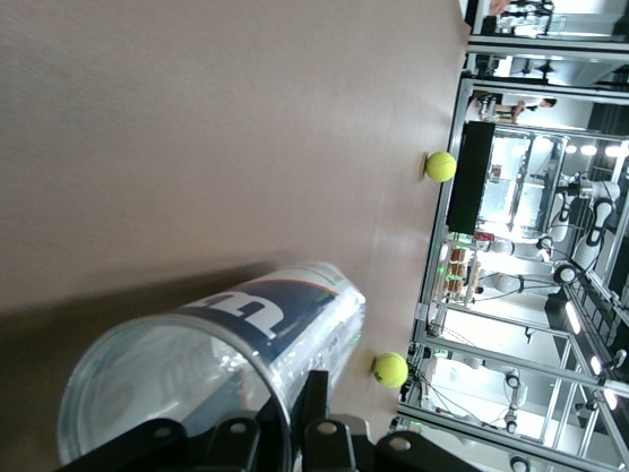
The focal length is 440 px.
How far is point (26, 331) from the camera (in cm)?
14.4
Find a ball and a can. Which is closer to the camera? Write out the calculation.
Ball: at (390, 366), depth: about 84.8 cm
Can: at (209, 359), depth: about 20.6 cm
Compare the depths: 20.6 < 84.8
Closer to the camera: can
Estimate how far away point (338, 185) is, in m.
0.431
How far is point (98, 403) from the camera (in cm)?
15.6
